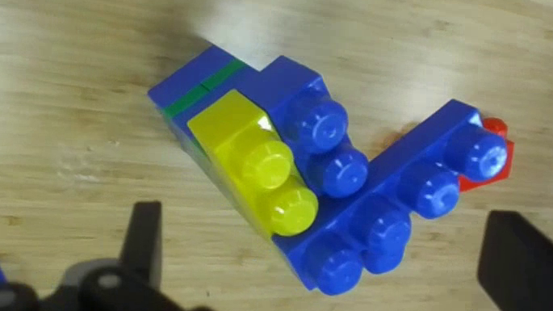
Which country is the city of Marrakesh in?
Morocco
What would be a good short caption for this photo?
Colourful building blocks within a gripper's view
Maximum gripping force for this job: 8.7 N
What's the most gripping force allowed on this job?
The maximum gripping force is 8.7 N.
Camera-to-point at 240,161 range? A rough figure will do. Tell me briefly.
Maybe 272 mm.
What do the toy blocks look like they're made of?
Shiny plastic
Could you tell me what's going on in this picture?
A cluster of blue, yellow, green and red toy building blocks sits on a light wood-grain surface, with dark gripper parts showing at the lower edges.
